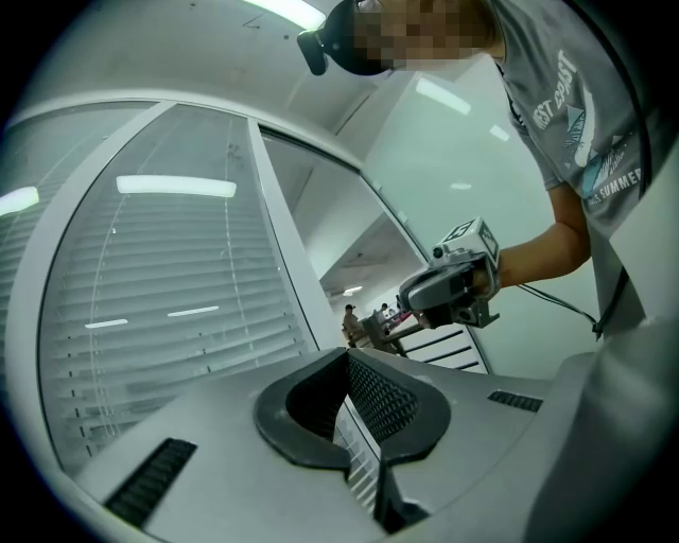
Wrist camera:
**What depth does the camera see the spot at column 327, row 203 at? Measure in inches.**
It's about 85in away.

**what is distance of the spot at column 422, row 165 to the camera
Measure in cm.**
It's roughly 84cm from the lens.

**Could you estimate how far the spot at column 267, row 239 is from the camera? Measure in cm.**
Maybe 30cm.

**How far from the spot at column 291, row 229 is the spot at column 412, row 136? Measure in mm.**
About 1087mm apart.

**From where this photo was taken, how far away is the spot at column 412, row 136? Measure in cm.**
Looks like 82cm.

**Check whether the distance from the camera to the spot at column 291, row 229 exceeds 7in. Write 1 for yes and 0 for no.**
1

